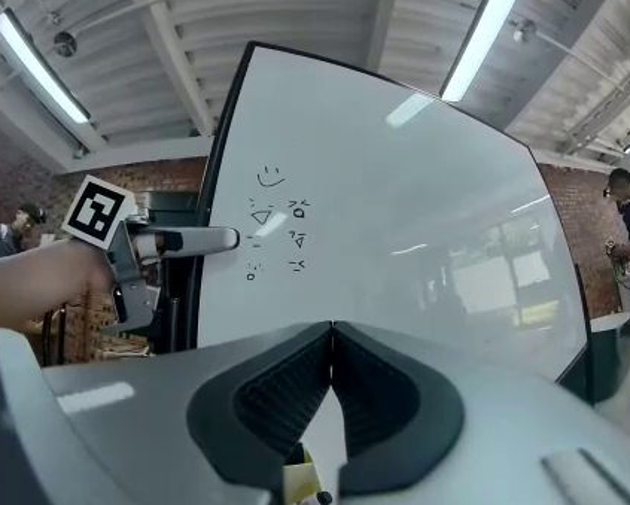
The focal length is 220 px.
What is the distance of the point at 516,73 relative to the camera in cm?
105.0

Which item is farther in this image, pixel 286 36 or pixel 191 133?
pixel 191 133

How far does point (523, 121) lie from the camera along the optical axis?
1.46 m

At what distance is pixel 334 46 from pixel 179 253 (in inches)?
66.49

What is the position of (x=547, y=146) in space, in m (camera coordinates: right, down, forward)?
(2.714, -1.147, 1.632)

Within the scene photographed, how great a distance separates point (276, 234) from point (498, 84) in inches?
89.91

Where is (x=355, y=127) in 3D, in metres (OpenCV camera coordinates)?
(0.073, -0.236, 0.378)

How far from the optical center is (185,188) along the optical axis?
5.425 ft

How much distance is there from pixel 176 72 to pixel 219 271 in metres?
1.74

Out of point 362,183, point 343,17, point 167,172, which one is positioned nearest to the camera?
point 362,183

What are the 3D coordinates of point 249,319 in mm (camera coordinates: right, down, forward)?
(-77, 79, 263)

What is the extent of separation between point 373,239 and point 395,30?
1.61 m

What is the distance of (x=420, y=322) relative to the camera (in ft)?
1.09

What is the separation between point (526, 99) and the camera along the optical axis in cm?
115.5

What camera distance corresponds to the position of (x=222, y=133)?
0.30 m

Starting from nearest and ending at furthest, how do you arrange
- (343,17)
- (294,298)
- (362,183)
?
(294,298), (362,183), (343,17)

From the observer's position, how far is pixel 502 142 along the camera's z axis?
546 mm

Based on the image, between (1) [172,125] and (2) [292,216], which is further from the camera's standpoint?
(1) [172,125]

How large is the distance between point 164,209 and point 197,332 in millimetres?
918

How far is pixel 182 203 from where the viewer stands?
932mm

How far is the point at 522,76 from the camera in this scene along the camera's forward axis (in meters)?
1.06

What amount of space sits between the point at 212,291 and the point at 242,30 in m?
1.69

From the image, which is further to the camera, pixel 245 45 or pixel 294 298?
pixel 245 45
